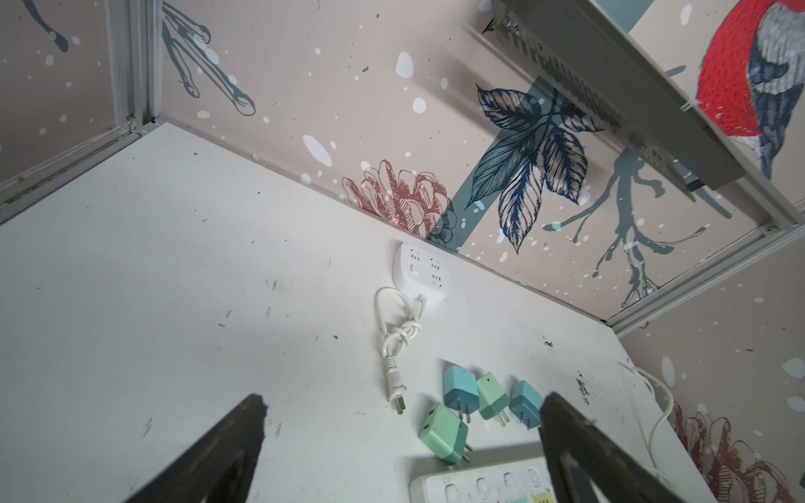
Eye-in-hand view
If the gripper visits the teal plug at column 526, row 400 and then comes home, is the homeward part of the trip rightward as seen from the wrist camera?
No
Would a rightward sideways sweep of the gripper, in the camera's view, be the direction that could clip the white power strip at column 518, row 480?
Yes
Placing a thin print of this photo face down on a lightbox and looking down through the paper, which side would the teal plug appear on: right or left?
Left
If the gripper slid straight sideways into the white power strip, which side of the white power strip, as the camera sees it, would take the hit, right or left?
Left
